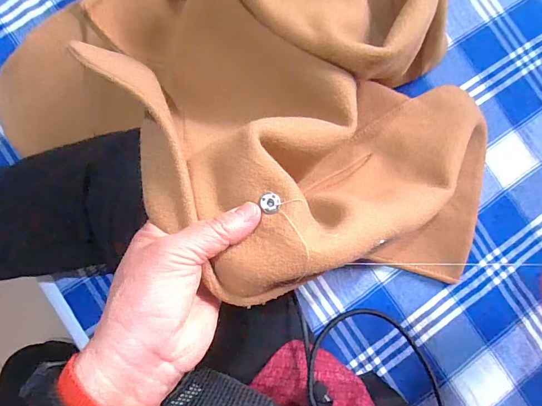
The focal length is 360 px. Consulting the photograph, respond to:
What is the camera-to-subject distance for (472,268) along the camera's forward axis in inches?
18.85

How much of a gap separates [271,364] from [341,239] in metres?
0.157

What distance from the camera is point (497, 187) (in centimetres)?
49.8

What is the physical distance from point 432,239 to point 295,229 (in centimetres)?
31.4

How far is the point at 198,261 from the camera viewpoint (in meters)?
0.206

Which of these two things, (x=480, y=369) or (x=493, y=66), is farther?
(x=493, y=66)

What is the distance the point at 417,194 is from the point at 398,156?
92mm

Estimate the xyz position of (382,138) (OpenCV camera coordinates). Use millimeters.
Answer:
(140, -81, 452)

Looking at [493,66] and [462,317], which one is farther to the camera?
[493,66]

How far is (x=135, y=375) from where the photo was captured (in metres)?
0.186

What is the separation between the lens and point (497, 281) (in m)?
0.478

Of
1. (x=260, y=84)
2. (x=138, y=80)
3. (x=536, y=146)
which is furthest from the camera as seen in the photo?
(x=536, y=146)

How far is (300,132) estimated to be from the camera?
26.6cm

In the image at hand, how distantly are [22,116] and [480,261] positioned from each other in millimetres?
617

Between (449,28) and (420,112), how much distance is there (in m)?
0.161

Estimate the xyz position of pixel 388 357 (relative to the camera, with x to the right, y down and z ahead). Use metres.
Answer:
(0.148, 0.194, 0.452)

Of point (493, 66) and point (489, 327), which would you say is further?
point (493, 66)

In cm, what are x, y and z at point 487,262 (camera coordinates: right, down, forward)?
(29.0, 8.0, 48.2)

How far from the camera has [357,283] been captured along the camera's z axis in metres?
0.466

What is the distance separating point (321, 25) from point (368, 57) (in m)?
0.046

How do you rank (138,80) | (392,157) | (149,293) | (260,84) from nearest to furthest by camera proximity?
(149,293), (138,80), (260,84), (392,157)

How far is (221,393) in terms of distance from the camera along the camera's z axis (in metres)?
0.290

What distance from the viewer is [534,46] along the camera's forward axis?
523 mm
